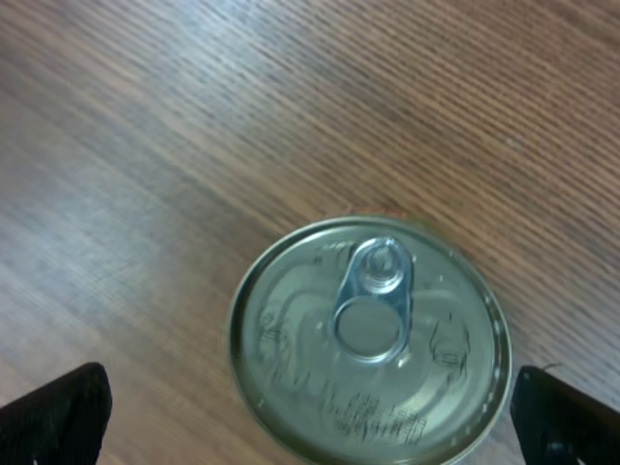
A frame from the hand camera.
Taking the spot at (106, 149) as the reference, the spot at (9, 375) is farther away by 3 cm.
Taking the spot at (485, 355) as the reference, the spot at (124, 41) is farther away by 2 cm.
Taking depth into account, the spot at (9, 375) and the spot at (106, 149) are 11 cm apart.
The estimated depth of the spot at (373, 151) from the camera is 13 cm.
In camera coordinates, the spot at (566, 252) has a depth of 13 cm.
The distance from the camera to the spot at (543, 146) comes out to 12 cm.
